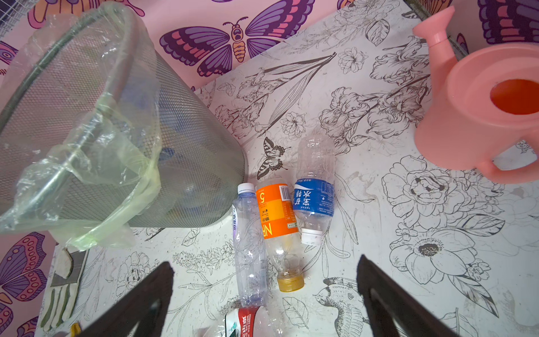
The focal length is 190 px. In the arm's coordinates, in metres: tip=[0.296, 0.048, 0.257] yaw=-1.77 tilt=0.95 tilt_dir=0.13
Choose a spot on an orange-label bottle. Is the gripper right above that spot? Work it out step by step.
Orange-label bottle: pixel (276, 209)
Where the gripper would land: (329, 260)
Error right in the image: about -0.065 m
Error up in the image: about 0.069 m
Image right, in the arm's axes = (cos(yaw), sin(yaw)) = (cos(-1.77), sin(-1.77)) = (-0.198, -0.980)
Image up, in the arm's axes = (-sin(yaw), cos(yaw)) = (0.980, -0.198)
Move = error right * image right + error up * image up = -0.065 * (-0.198, -0.980) + 0.069 * (0.980, -0.198) = (0.080, 0.050) m
Target = tip + move = (0.296, 0.048) + (0.080, 0.050) = (0.376, 0.098) m
Length of the move = sqrt(0.080^2 + 0.050^2) = 0.094 m
Lined up (within 0.02 m)? 0.094 >= 0.02, so no
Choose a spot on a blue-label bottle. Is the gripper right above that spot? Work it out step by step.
Blue-label bottle: pixel (313, 198)
Where the gripper would land: (329, 260)
Error right in the image: about -0.005 m
Error up in the image: about 0.080 m
Image right, in the arm's axes = (cos(yaw), sin(yaw)) = (cos(-1.77), sin(-1.77)) = (-0.198, -0.980)
Image up, in the arm's axes = (-sin(yaw), cos(yaw)) = (0.980, -0.198)
Move = error right * image right + error up * image up = -0.005 * (-0.198, -0.980) + 0.080 * (0.980, -0.198) = (0.079, -0.011) m
Target = tip + move = (0.296, 0.048) + (0.079, -0.011) = (0.375, 0.037) m
Length of the move = sqrt(0.079^2 + (-0.011)^2) = 0.080 m
Lined up (within 0.02 m)? 0.080 >= 0.02, so no
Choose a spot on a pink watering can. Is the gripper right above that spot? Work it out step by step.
Pink watering can: pixel (472, 116)
Where the gripper would land: (329, 260)
Error right in the image: about 0.171 m
Error up in the image: about 0.130 m
Image right, in the arm's axes = (cos(yaw), sin(yaw)) = (cos(-1.77), sin(-1.77)) = (-0.198, -0.980)
Image up, in the arm's axes = (-sin(yaw), cos(yaw)) = (0.980, -0.198)
Move = error right * image right + error up * image up = 0.171 * (-0.198, -0.980) + 0.130 * (0.980, -0.198) = (0.094, -0.193) m
Target = tip + move = (0.296, 0.048) + (0.094, -0.193) = (0.390, -0.145) m
Length of the move = sqrt(0.094^2 + (-0.193)^2) = 0.215 m
Lined up (within 0.02 m)? 0.215 >= 0.02, so no
